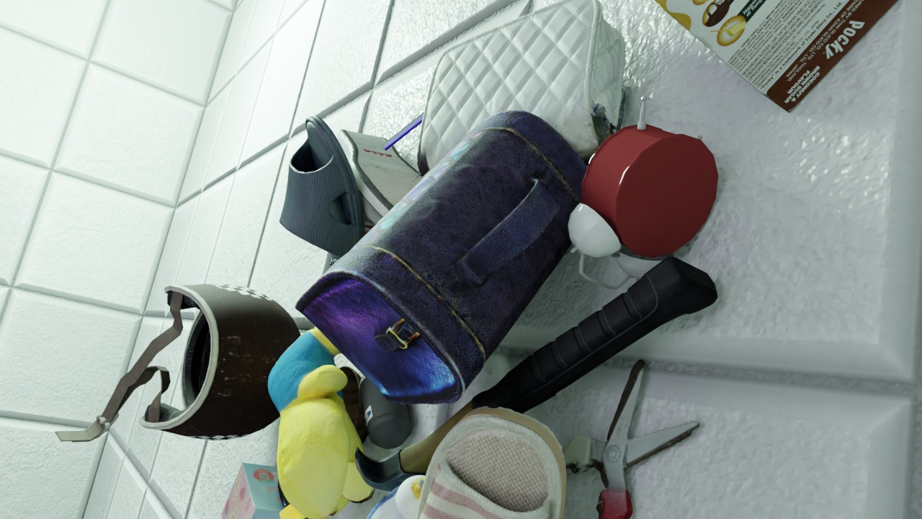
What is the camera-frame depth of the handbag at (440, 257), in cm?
51.4
